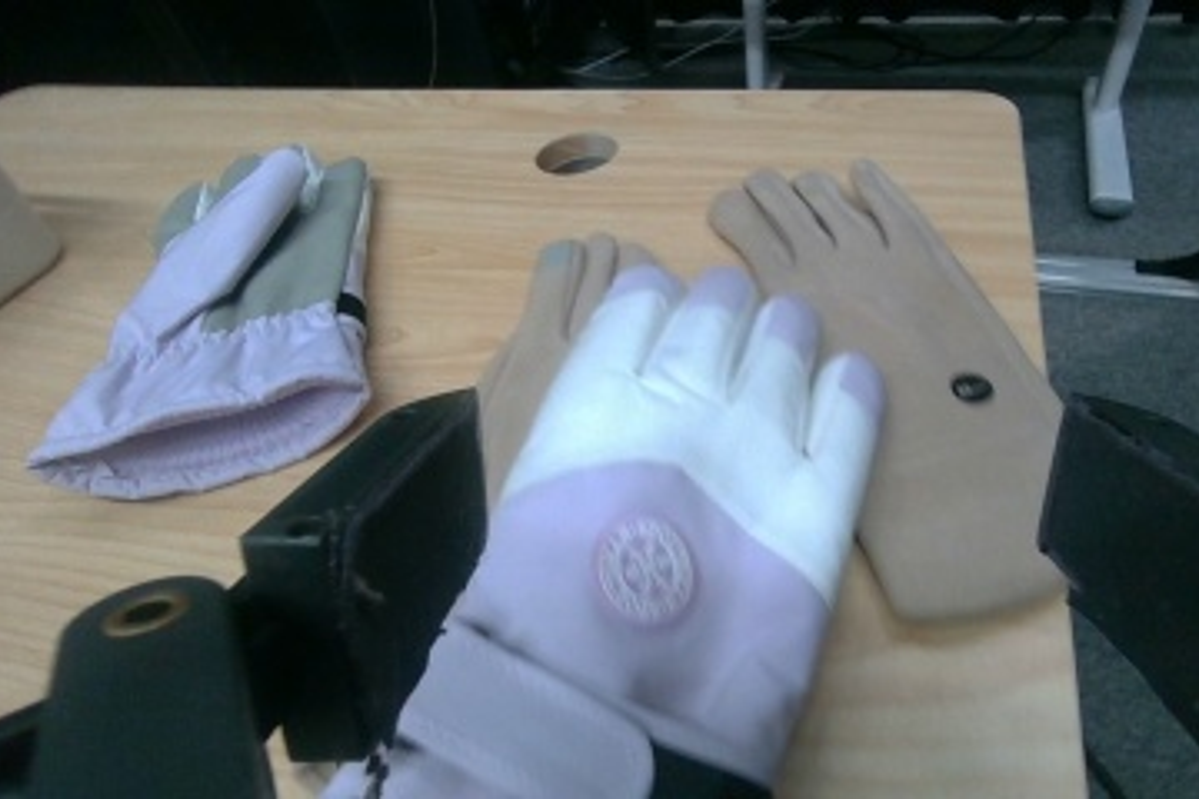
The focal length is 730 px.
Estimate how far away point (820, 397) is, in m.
0.242
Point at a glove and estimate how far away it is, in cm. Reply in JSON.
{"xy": [224, 391], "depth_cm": 26.9}
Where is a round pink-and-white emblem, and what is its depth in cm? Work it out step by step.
Position in the image: (647, 574)
Endpoints: (622, 523), (670, 618)
Apparent size = √((670 − 622)² + (618 − 523)²) = 106 px
Real size ≈ 2.7 cm
Depth = focal length × real size / apparent size = 730 × 2.7 / 106 = 18.6 cm
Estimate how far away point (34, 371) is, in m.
0.340
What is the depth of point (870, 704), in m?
0.199
